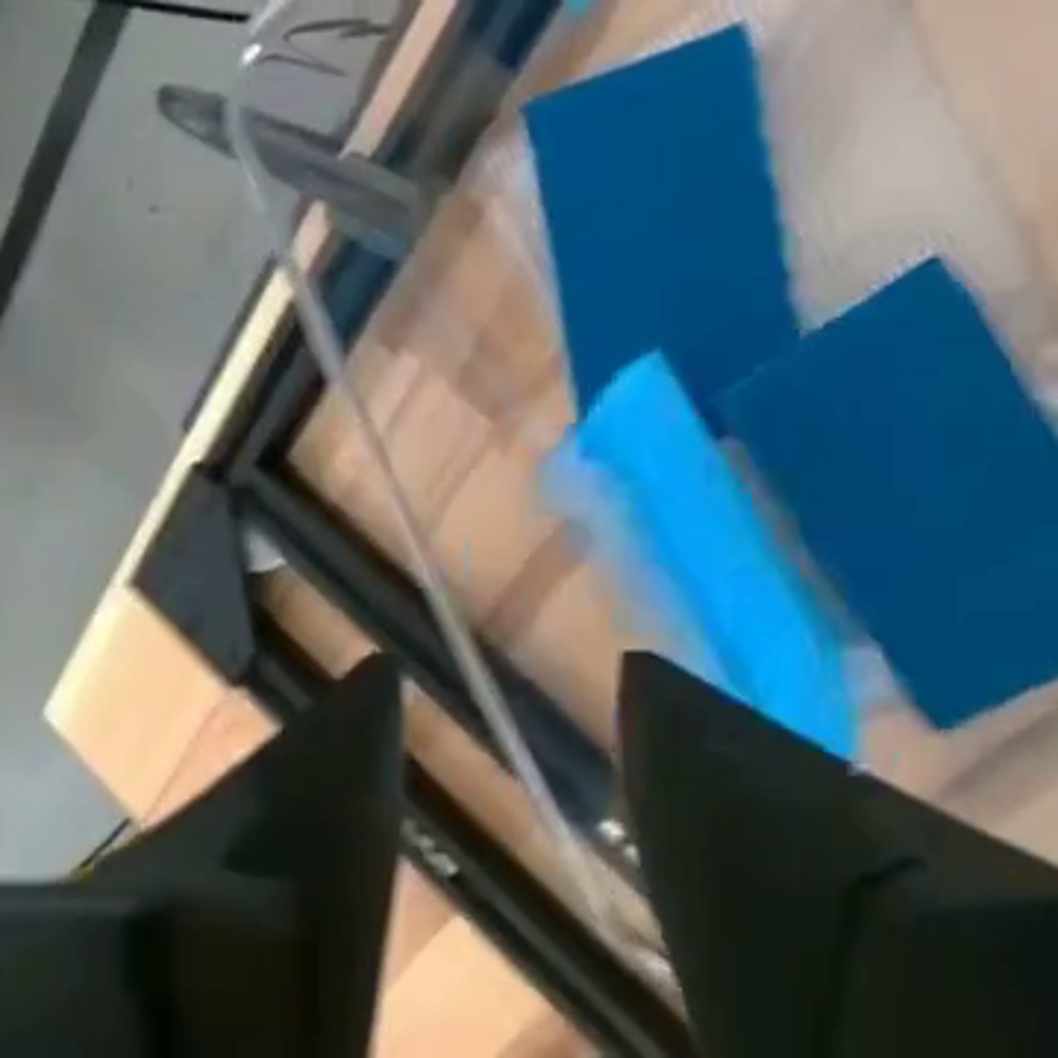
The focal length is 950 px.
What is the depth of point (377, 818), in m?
0.08
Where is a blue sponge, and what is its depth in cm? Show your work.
Pixel: (909, 454)
Endpoints: (828, 328), (1052, 676)
Size in pixels = √((1052 − 828)² + (676 − 328)²) = 414 px
Physical size ≈ 10.2 cm
Depth = focal length × physical size / size in pixels = 950 × 10.2 / 414 = 23.4 cm
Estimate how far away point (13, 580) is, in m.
1.69
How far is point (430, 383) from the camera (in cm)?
31.9
